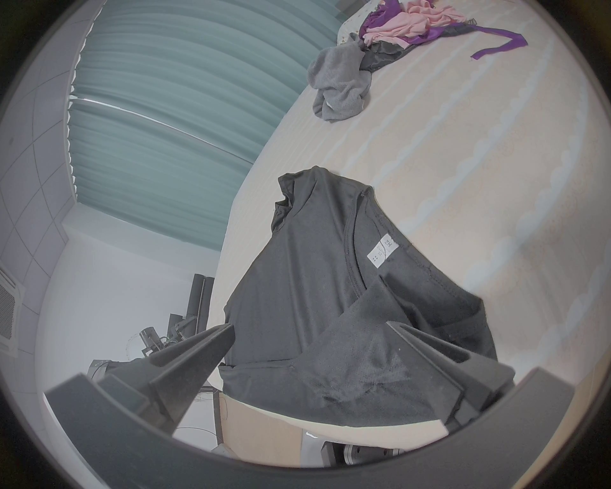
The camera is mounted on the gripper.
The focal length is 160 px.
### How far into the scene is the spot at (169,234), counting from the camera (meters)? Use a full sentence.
Measured from the camera, the spot at (169,234) is 2.111 meters away.

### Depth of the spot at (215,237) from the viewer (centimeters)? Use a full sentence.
The spot at (215,237) lies at roughly 241.9 centimeters from the camera.

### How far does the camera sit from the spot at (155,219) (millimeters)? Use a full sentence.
From where the picture was taken, the spot at (155,219) is about 1824 millimeters away.

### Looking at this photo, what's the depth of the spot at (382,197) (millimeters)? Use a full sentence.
Looking through the camera, the spot at (382,197) is about 183 millimeters away.

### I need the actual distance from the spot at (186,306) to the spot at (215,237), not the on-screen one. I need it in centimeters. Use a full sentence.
The spot at (186,306) and the spot at (215,237) are 111.4 centimeters apart.

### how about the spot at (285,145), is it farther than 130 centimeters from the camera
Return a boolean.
false

